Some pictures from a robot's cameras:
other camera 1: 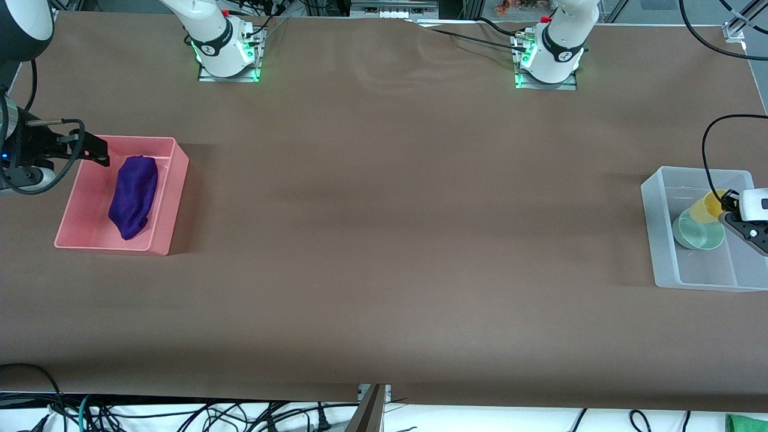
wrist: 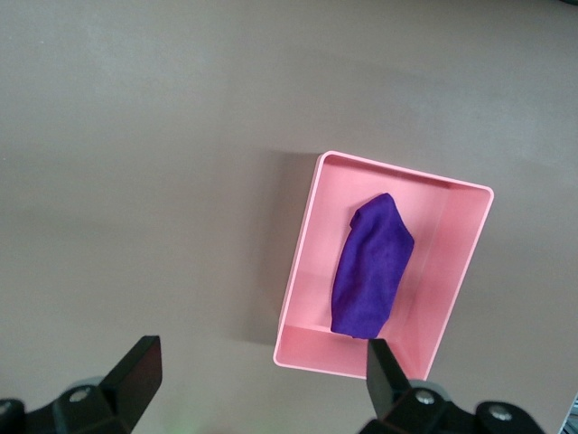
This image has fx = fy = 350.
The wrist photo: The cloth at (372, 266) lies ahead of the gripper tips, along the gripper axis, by 39.2 centimetres.
